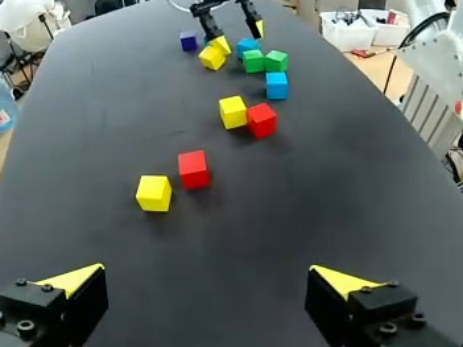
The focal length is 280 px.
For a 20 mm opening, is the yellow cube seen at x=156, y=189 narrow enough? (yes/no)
no
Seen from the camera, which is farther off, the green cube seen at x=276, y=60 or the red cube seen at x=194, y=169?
The green cube is the farther one.
